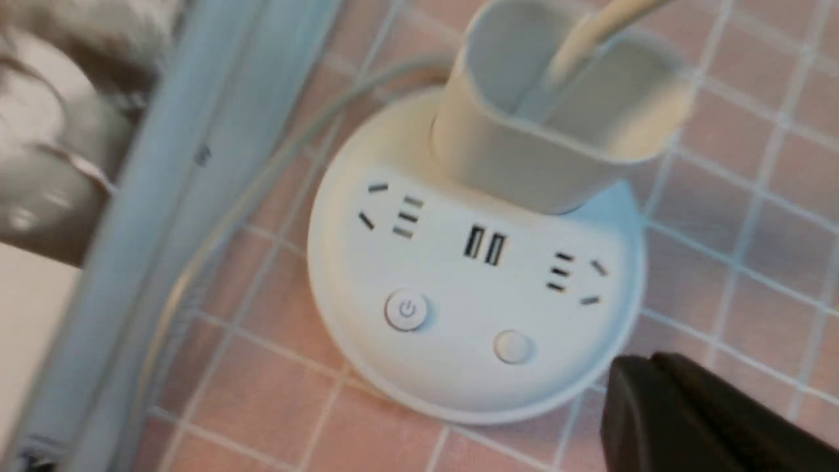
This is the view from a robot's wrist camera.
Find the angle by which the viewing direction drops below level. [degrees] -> 77
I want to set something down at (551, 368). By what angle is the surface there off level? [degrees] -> 8
